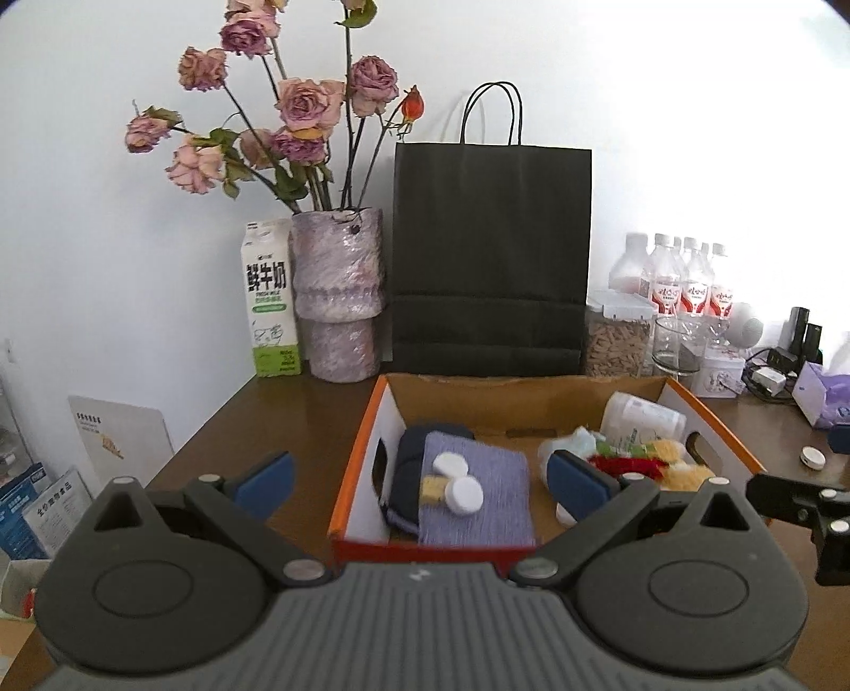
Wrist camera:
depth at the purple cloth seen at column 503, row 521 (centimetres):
28.4
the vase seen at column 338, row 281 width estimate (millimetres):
120
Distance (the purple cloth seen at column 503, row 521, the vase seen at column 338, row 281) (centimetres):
35.2
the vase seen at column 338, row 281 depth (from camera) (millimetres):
496
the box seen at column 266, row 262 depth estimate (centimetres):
52.5
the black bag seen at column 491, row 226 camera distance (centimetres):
47.4
